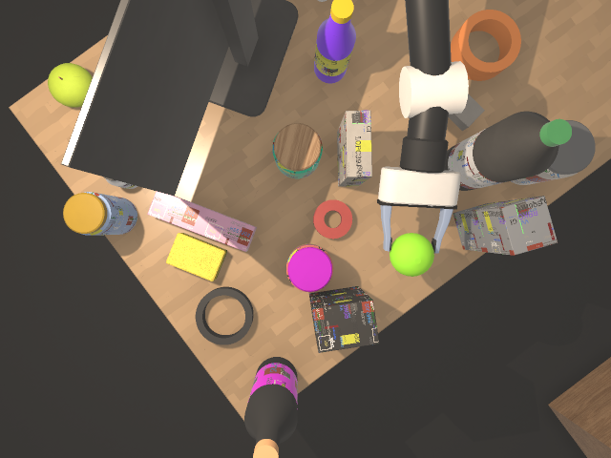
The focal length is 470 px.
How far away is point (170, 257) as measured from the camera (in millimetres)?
817

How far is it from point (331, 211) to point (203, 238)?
0.238m

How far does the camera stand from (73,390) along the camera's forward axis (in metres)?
1.519

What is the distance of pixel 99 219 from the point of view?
27.72 inches

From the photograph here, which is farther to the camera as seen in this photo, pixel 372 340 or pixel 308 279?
pixel 308 279

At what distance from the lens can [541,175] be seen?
0.751 meters

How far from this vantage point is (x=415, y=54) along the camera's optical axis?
25.80 inches

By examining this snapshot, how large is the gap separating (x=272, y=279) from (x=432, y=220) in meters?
0.313

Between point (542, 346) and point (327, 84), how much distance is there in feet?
3.960

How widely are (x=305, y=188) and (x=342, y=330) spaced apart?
28.5cm

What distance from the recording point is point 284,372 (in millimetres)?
774

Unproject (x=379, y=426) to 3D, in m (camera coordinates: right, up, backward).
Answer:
(0.243, -0.647, -1.537)

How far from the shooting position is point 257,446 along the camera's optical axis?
1.842 ft

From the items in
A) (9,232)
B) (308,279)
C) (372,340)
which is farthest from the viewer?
(9,232)

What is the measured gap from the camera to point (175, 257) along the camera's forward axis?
817mm

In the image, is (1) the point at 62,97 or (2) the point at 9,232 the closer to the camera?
(1) the point at 62,97

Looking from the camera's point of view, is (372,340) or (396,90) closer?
(372,340)

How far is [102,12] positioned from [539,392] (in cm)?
189.8

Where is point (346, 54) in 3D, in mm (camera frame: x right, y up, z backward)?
(63, 271, -729)

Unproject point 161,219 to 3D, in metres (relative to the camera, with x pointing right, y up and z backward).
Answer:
(-0.250, 0.016, -0.814)

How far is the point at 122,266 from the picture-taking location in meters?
1.522

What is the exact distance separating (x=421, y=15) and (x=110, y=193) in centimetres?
59.8

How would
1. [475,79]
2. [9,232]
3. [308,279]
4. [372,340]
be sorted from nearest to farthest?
1. [372,340]
2. [308,279]
3. [475,79]
4. [9,232]
